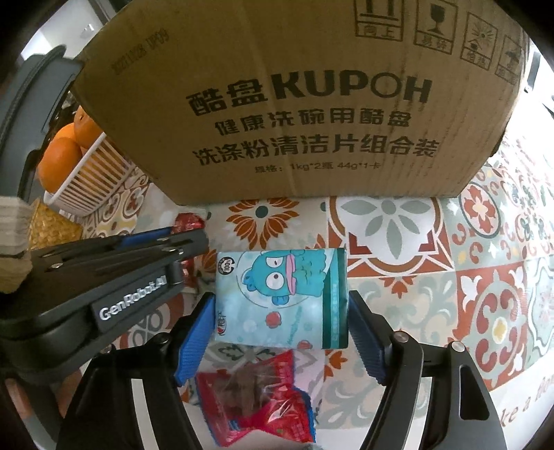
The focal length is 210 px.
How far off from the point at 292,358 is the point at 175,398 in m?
0.08

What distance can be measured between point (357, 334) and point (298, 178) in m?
0.09

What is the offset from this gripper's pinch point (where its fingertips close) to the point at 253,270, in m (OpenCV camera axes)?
(-0.015, -0.020, -0.020)

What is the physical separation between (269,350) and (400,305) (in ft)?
0.28

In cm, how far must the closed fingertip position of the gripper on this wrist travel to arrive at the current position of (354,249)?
5.5

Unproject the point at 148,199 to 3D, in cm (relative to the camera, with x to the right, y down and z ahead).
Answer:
(-13.9, -4.1, 19.2)

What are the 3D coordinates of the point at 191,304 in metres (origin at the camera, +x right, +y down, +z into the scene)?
(-0.063, 0.047, 0.138)

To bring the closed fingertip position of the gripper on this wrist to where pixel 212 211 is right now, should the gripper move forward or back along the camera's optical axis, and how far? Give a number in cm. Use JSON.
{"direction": "forward", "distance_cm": 3.5}

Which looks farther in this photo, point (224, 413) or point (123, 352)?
point (224, 413)

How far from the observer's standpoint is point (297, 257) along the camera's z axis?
107 mm

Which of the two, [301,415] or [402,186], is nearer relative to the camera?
[301,415]

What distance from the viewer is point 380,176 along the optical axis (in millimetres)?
113

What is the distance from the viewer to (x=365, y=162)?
10.4 cm

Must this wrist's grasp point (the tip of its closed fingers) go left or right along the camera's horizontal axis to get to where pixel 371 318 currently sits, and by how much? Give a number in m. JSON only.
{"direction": "right", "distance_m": 0.039}

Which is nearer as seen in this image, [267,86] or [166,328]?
[267,86]

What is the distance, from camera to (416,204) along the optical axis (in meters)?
0.13

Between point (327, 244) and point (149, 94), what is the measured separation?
0.13 m

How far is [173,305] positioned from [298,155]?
5.26 inches

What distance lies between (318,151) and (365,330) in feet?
0.29

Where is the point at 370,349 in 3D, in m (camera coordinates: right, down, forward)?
(0.037, 0.045, 0.073)

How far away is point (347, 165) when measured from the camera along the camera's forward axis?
10.9 cm

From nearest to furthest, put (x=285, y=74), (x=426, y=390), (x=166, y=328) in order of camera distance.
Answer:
(x=285, y=74), (x=426, y=390), (x=166, y=328)

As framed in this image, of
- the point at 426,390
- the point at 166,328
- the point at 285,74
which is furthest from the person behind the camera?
the point at 166,328

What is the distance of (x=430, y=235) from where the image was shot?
0.12 metres

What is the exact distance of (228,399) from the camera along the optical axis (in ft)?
0.29

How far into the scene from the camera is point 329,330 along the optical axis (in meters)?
0.09

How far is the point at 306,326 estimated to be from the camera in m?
0.10
